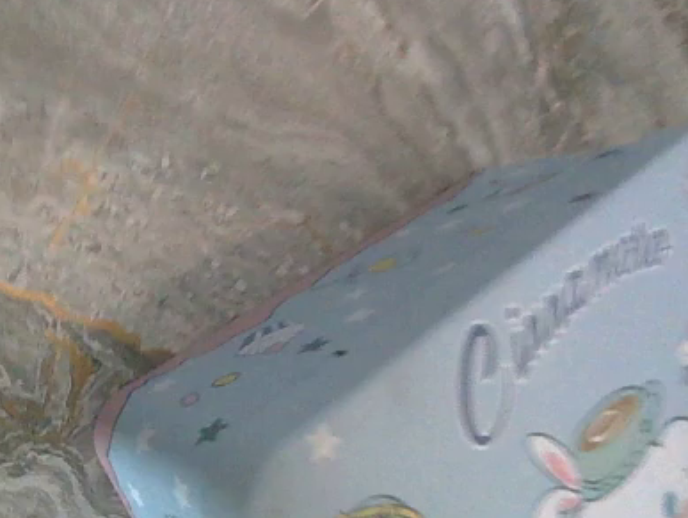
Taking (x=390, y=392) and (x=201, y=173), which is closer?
(x=390, y=392)

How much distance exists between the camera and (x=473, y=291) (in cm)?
13.9

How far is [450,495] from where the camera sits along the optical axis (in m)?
0.129

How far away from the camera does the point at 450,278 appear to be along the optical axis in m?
0.150

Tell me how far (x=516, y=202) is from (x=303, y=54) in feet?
0.241

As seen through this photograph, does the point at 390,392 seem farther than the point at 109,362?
No

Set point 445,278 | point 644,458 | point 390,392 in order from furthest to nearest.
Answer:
point 644,458 > point 445,278 > point 390,392

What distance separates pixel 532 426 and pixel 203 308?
0.285ft

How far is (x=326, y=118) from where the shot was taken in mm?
209

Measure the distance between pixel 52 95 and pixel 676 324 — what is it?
0.162 meters

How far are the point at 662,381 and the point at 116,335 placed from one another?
136mm

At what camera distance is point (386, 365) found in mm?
121

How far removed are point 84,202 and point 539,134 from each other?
177 millimetres

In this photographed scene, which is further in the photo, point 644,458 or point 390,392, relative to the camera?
point 644,458

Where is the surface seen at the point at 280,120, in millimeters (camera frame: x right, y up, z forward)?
(-18, 39, 198)

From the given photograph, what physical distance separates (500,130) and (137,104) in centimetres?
13.7

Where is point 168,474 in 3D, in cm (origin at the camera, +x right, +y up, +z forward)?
(-3.3, -4.0, 12.6)

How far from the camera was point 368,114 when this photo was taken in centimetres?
22.0

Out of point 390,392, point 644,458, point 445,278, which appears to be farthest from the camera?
point 644,458

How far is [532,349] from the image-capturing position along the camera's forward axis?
0.474 ft

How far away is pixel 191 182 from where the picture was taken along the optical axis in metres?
0.180

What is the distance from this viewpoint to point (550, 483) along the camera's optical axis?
0.148 m

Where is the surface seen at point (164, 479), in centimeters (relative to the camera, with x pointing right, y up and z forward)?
(-3.4, -4.2, 12.7)
